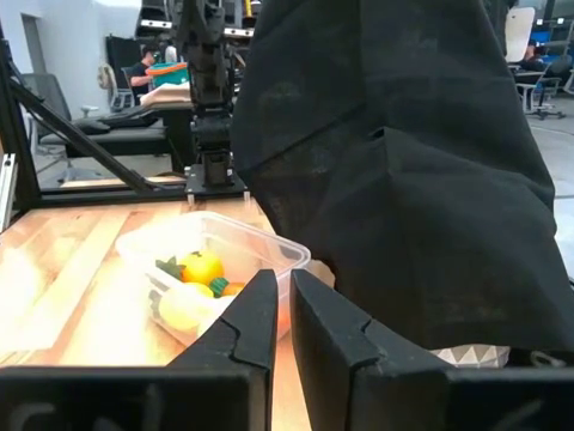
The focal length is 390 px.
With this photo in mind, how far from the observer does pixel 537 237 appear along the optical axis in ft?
0.906

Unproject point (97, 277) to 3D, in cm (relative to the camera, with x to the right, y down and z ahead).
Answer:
(-24.6, 8.0, 48.1)

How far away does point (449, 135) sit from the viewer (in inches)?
12.19

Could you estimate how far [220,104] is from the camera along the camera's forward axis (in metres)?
0.675

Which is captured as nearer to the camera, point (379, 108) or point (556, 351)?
point (556, 351)

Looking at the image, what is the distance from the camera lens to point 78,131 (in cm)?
67.2

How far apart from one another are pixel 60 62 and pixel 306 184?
4.575 meters

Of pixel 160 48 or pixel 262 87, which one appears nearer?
pixel 262 87

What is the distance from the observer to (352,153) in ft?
1.083

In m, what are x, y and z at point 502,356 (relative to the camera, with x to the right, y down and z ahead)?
(0.151, 0.099, 0.285)

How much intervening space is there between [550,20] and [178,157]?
525.0cm

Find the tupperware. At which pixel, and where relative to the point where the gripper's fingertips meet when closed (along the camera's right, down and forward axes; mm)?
(272, 250), offset (-16, 15, 264)

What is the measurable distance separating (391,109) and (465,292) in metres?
0.149

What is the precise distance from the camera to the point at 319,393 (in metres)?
0.082

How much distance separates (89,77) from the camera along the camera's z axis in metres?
3.979

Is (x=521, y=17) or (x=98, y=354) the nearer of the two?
(x=98, y=354)

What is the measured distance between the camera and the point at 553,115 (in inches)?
194.93

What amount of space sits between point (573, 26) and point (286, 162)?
562.3 cm
